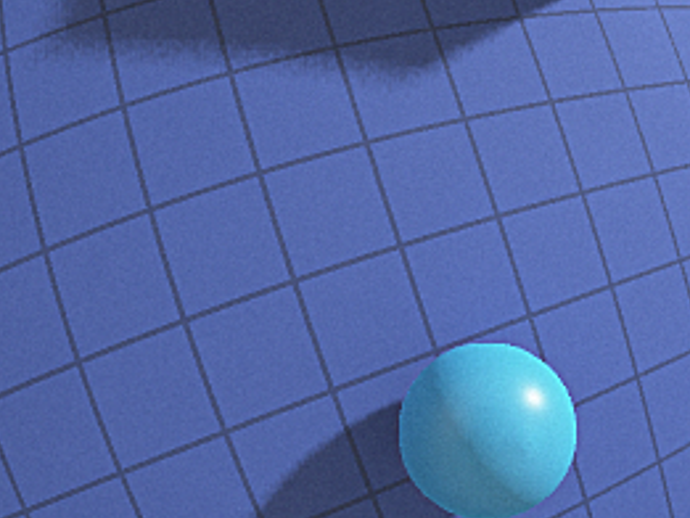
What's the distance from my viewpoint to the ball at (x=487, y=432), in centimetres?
Approx. 16.0 centimetres.

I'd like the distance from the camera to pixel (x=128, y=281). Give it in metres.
Approx. 0.203 metres.

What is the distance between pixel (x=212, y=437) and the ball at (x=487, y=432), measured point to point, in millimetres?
Approx. 94 millimetres.

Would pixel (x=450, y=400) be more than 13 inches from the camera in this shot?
No.

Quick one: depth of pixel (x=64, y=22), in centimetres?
Approx. 21.0 centimetres.

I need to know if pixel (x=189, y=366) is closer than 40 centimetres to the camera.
Yes.

